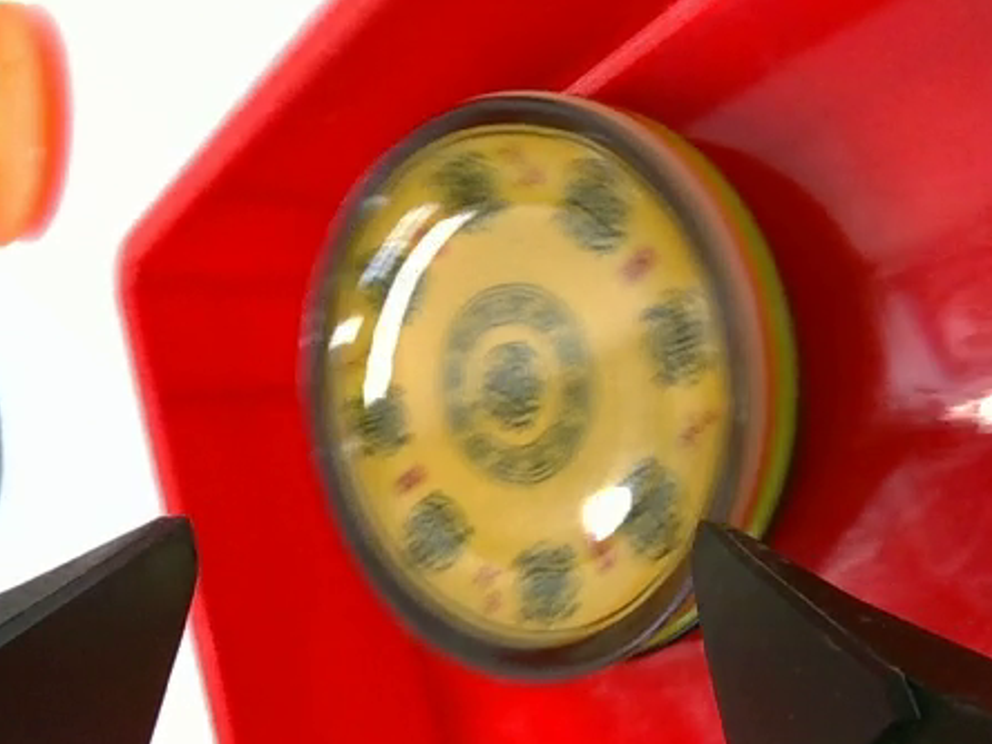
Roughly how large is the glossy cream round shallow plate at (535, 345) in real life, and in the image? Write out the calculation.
Actual size ≈ 14.1 cm
Edge pixels: (481, 98), (595, 666)
Size in pixels = √((595 - 481)² + (666 - 98)²) = 579 px
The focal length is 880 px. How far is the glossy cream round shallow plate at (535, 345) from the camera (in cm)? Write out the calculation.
Distance = focal length × actual size / size in pixels = 880 × 14.1 / 579 = 21.4 cm
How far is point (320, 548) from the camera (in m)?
0.304
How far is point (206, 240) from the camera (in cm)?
29.5
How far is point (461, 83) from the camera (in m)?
0.244
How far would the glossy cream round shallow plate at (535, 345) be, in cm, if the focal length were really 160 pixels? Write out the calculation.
Distance = focal length × actual size / size in pixels = 160 × 14.1 / 579 = 3.9 cm
